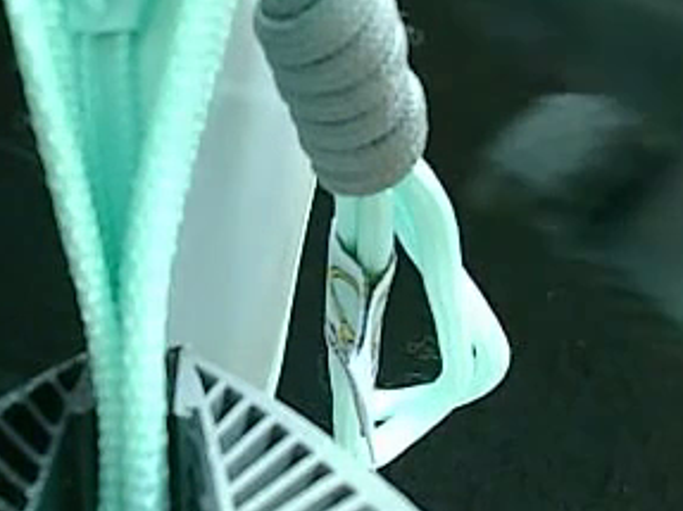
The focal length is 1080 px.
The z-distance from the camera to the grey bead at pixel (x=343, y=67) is 12.1 centimeters.
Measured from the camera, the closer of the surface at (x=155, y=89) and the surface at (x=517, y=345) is the surface at (x=155, y=89).
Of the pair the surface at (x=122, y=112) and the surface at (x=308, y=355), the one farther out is the surface at (x=308, y=355).
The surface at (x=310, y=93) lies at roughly 12.4 centimeters from the camera.
